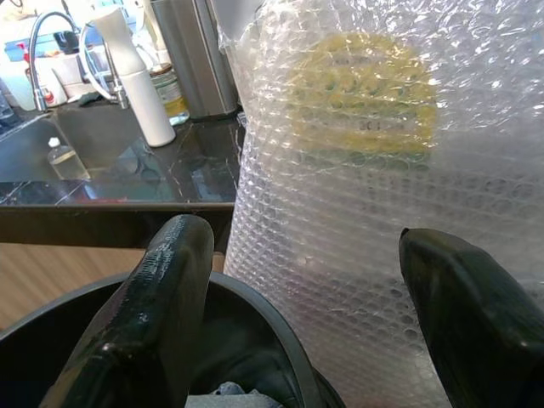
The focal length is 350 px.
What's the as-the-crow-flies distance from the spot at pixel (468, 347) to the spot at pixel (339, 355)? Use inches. 8 inches
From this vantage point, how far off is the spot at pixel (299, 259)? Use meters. 0.22 meters from the camera.
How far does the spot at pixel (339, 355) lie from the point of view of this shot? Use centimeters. I'd say 26 centimeters.
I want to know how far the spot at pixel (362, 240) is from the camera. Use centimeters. Roughly 20 centimeters from the viewpoint.
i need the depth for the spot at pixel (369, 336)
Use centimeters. The camera is 24 centimeters from the spot at pixel (369, 336).
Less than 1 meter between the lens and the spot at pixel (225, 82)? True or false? True.
